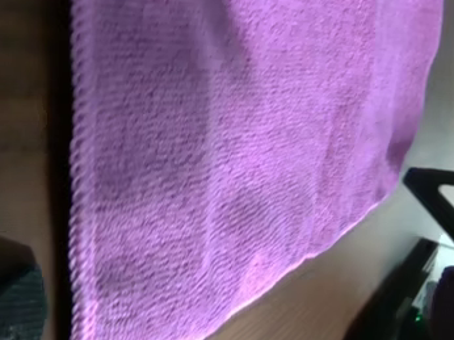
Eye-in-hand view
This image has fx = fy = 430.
From the jaws, how far left or right is the purple cloth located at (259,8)?
right 9 millimeters
Forward distance along the approach axis, fingertips to the purple cloth?
about 70 millimeters
In the eye-in-hand camera, how far vertically is the purple cloth from the gripper's approach line?
up 49 millimeters
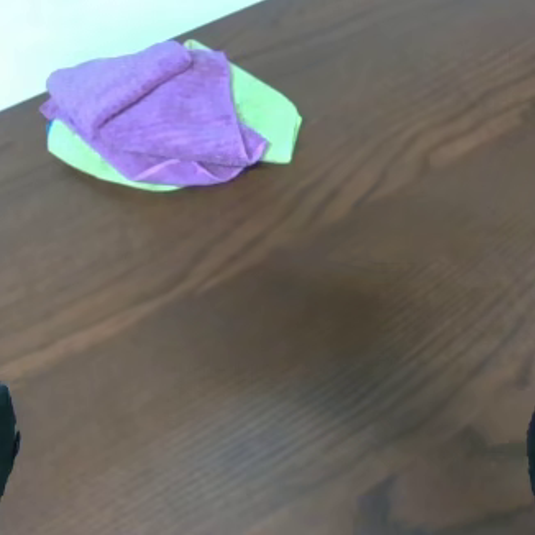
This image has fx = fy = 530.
From the jaws, how far left or right is the purple cloth located at (146,105)?
left 105 millimeters
Forward distance along the approach axis, fingertips to the purple cloth located at (146,105)?
about 385 millimeters
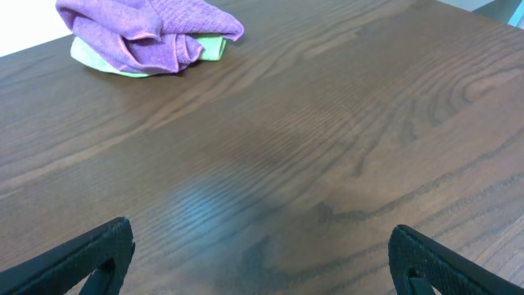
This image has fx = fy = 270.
From the jaws, how far left or right is the purple cloth located at (135,31)?
left 165 millimeters
Forward distance along the approach axis, fingertips to the green cloth located at (84,54)?
about 329 millimeters
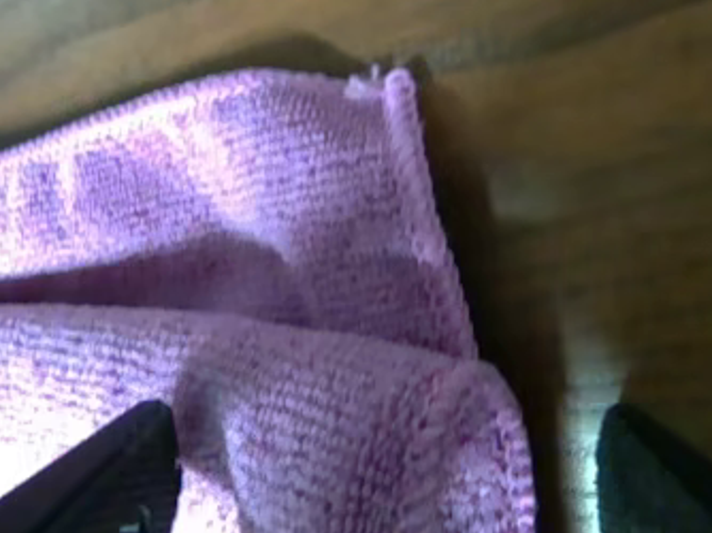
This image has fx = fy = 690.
From the jaws, how far left or right is the cloth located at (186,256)?
left 38 millimeters
Forward distance along the approach axis, fingertips to the cloth?
about 43 millimeters
